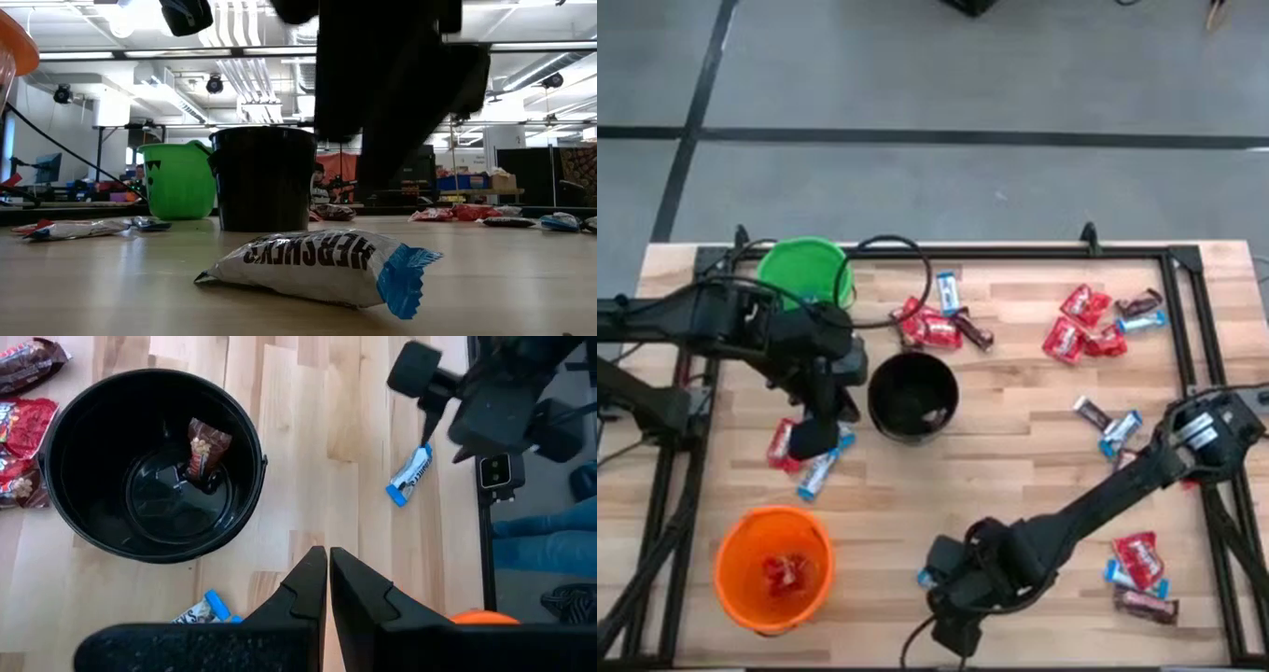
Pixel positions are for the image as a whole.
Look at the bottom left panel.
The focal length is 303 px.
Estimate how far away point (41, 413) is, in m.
0.296
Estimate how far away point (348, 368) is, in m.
0.410
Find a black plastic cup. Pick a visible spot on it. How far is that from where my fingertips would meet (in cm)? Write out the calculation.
Where the fingertips would meet: pixel (329, 559), depth ≈ 11.0 cm
Black plastic cup: pixel (150, 462), depth ≈ 32.4 cm
Ahead = object depth - fingertip depth = 32.4 - 11.0 = 21.4 cm
Right of the fingertips ≈ -17.3 cm
Down from the fingertips ≈ -6.7 cm
Straight-line distance = √(ahead² + right² + down²) = √(21.4² + (-17.3)² + (-6.7)²) = 28.3 cm
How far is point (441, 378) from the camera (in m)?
0.293
